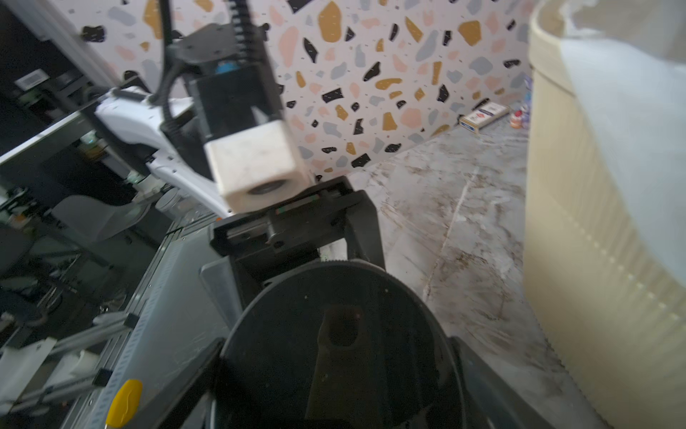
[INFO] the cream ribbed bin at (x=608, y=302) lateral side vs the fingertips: right
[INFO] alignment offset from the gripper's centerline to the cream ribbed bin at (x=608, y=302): right: 17.7 centimeters, then down: 3.2 centimeters
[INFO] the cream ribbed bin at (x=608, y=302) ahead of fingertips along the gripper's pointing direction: 5.5 centimeters
